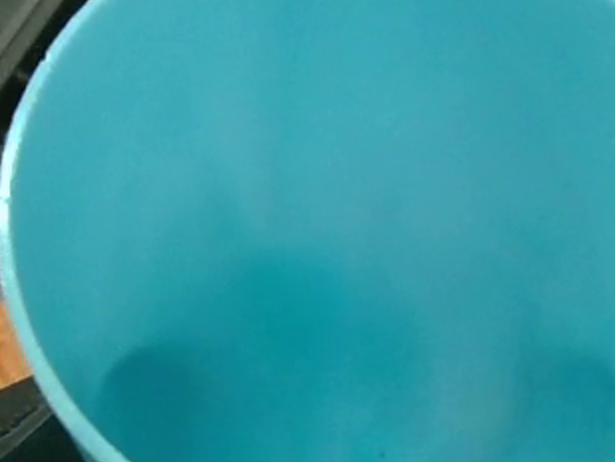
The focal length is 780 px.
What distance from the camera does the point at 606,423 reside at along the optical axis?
0.10 metres

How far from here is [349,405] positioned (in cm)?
16.3

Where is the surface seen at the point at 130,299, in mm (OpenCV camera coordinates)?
(-24, 10, 111)

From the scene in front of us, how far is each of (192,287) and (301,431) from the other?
0.05 m

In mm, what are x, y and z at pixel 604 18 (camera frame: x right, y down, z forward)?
(38, -27, 94)

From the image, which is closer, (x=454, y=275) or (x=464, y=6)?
(x=464, y=6)

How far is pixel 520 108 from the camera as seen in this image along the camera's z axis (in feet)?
0.36

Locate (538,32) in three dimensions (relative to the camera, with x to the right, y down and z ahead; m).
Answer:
(0.032, -0.027, 0.103)

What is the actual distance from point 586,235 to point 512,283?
2.1 cm

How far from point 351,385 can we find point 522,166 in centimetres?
6.7

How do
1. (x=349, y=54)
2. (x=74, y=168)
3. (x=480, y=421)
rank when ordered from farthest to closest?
(x=480, y=421) > (x=349, y=54) > (x=74, y=168)

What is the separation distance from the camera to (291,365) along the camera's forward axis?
0.510 feet

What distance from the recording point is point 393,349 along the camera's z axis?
15.2cm

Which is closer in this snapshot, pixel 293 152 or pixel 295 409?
pixel 293 152

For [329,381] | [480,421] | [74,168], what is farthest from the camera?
[329,381]

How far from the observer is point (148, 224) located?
11.2 centimetres

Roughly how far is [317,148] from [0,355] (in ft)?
2.07

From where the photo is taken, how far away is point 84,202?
95 mm

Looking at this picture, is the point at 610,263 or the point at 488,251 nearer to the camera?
the point at 610,263

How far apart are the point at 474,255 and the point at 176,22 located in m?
0.06

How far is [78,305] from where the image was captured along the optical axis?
3.69 inches

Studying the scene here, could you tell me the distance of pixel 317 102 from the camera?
0.12 m
